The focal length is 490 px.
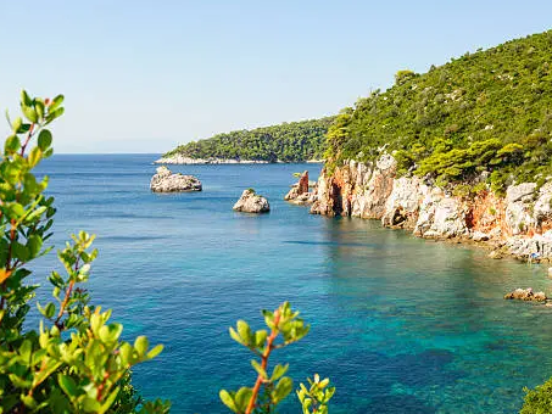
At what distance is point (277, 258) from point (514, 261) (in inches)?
966

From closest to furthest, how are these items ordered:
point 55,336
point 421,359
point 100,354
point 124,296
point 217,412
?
point 100,354, point 55,336, point 217,412, point 421,359, point 124,296

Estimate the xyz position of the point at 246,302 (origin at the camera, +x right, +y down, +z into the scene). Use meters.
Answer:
(-2.30, 7.57, 38.92)

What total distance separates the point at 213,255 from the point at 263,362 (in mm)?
54143

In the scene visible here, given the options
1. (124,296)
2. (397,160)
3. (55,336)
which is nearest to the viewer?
(55,336)

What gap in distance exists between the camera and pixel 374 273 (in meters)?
47.4

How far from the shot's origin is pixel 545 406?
1929cm

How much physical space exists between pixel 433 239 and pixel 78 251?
59587mm

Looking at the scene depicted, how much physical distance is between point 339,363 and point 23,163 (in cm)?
2722

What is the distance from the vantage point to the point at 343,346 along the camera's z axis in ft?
101

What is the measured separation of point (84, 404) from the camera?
2.80 meters

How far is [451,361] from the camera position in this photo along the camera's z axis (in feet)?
93.7

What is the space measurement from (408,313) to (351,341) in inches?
276

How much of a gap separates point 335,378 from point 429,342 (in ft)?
25.8

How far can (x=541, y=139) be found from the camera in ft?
190

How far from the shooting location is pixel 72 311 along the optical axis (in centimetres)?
552

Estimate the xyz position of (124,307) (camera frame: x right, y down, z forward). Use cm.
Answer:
(-1148, 764, 3749)

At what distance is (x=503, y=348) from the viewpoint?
97.4 ft

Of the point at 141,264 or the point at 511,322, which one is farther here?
the point at 141,264

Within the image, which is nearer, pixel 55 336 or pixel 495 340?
pixel 55 336

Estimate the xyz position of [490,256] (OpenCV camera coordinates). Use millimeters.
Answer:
(22312, 5134, 50812)

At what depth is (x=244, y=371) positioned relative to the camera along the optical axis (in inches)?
1075
